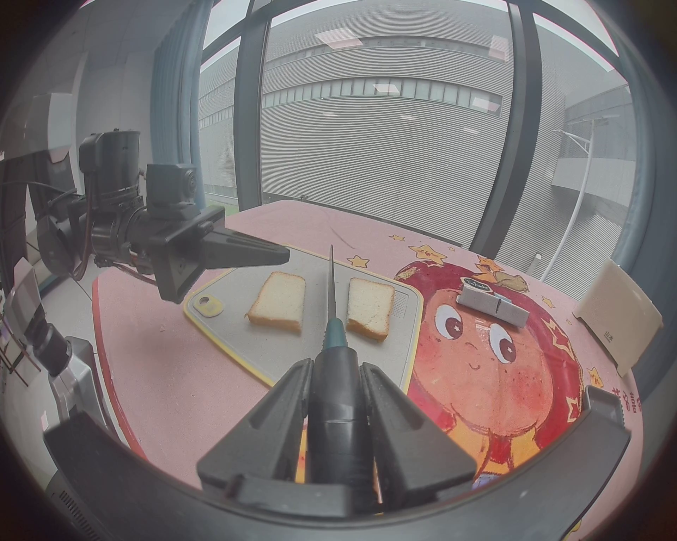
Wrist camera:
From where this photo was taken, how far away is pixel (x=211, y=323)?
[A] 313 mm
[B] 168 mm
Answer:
B
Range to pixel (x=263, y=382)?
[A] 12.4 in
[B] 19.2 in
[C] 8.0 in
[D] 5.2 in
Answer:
D
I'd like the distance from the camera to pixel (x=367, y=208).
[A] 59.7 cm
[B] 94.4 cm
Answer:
B
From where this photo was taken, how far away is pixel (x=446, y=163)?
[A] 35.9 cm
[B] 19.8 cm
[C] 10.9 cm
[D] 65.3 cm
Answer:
D
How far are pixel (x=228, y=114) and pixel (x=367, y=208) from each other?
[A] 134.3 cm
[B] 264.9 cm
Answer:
A
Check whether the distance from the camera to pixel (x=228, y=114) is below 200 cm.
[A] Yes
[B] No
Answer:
A
